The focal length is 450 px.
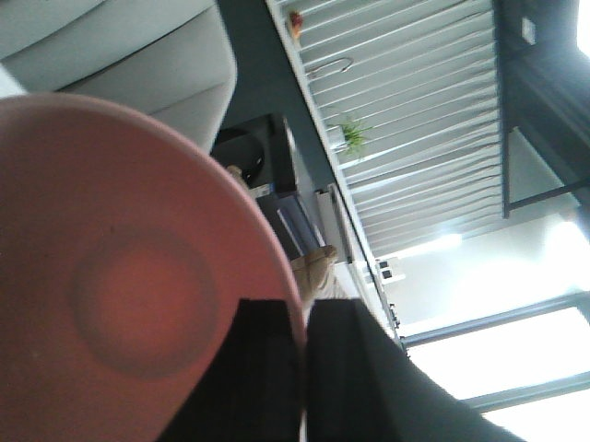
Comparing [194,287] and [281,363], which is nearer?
[281,363]

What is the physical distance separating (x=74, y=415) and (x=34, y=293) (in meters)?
0.044

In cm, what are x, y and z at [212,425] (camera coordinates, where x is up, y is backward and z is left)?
(-3.3, -7.0, 1.2)

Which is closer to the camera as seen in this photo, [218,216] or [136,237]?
[218,216]

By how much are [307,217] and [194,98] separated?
963mm

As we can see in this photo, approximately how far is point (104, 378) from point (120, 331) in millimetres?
17

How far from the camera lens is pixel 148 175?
0.138m

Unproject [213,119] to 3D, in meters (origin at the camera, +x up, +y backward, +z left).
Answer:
(0.207, -1.032, 0.178)

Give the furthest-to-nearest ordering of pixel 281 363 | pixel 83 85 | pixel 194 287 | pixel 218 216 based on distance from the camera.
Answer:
pixel 83 85 → pixel 194 287 → pixel 218 216 → pixel 281 363

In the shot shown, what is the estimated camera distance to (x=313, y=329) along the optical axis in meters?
0.099

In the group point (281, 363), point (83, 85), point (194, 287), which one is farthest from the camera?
point (83, 85)

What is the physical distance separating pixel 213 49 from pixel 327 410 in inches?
40.73

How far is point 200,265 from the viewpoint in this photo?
6.16 inches

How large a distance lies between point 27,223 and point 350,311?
111mm

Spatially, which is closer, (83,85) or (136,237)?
(136,237)

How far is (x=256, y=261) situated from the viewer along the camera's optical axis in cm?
13.7

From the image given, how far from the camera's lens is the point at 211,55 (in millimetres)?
1018

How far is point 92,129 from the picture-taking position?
0.124m

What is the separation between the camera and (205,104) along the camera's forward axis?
3.375 ft

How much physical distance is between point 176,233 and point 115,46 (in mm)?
898

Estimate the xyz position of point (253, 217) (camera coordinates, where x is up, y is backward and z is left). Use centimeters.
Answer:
(-0.2, -11.1, 0.9)

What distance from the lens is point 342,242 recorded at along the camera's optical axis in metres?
2.220

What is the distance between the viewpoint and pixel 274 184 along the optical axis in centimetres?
184.2
